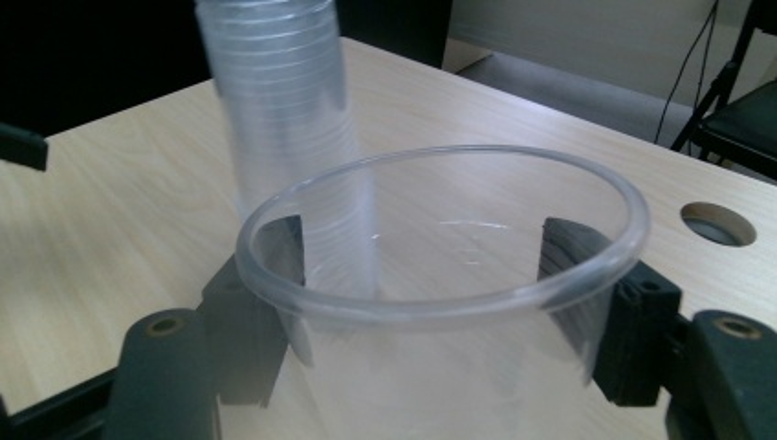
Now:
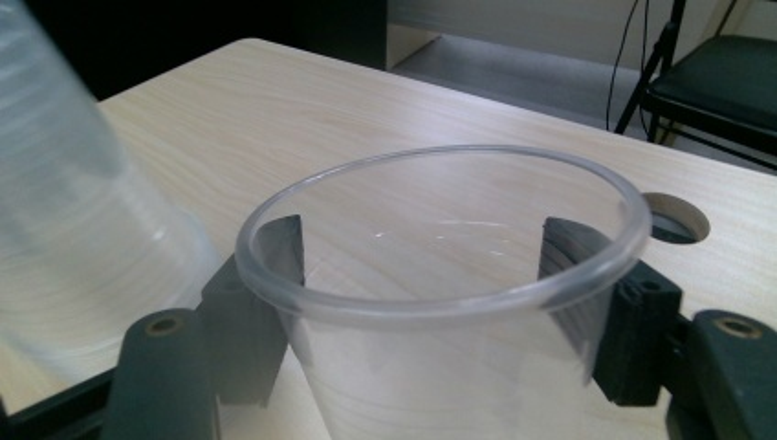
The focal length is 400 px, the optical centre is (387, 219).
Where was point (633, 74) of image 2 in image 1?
[685, 110]
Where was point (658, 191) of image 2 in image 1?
[710, 202]
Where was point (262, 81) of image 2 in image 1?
[351, 73]
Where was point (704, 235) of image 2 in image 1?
[749, 242]
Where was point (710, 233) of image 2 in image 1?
[755, 241]
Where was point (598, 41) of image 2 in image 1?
[652, 74]
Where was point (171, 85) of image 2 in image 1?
hidden
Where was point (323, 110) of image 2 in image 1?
[407, 103]
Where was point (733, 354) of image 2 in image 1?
on the gripper
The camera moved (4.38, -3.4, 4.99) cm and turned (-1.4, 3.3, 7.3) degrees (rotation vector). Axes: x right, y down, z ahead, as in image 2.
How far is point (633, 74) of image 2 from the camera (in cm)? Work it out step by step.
Match in image 1: (685, 110)
Lens distortion: small
Corrected for the turn = (685, 110) rotated by (1.4, -3.3, -7.3) degrees = (637, 69)
Parallax in y = 69 - 74 = -5 px, too small to triangulate
Estimated depth ≈ 136.9 cm
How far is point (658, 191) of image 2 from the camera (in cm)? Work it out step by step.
Match in image 1: (710, 202)
Lens distortion: small
Corrected for the turn = (710, 202) rotated by (1.4, -3.3, -7.3) degrees = (669, 155)
Parallax in y = 155 - 191 = -36 px
Pixels from centre = 155 - 219 = -64 px
Depth = (focal length · move down - pixels from centre · move ahead) / parallax = (400 · (-3.4) - (-64) · 4.99) / (-36) = (-1360 - (-319.36)) / (-36) = -1040.64 / (-36) = 28.9 cm
